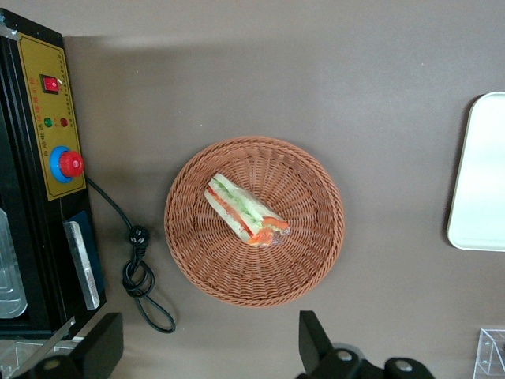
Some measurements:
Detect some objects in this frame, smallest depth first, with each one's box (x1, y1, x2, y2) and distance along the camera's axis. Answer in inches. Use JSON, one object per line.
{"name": "wrapped sandwich", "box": [204, 174, 290, 246], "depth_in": 16.7}
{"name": "brown wicker basket", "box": [165, 137, 344, 307], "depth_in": 20.4}
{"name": "white tray", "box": [447, 92, 505, 251], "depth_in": 20.7}

